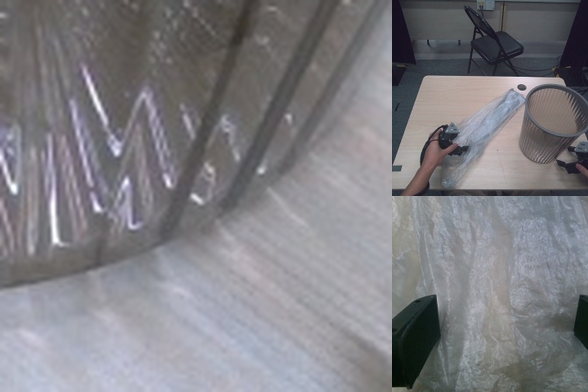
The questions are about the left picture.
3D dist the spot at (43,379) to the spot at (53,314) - 1.1 cm
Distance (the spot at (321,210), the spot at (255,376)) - 3.1 cm
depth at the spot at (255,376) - 10.7 cm
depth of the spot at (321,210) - 12.5 cm
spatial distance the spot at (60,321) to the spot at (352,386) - 4.2 cm
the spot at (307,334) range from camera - 11.2 cm
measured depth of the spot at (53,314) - 10.8 cm
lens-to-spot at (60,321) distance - 10.7 cm
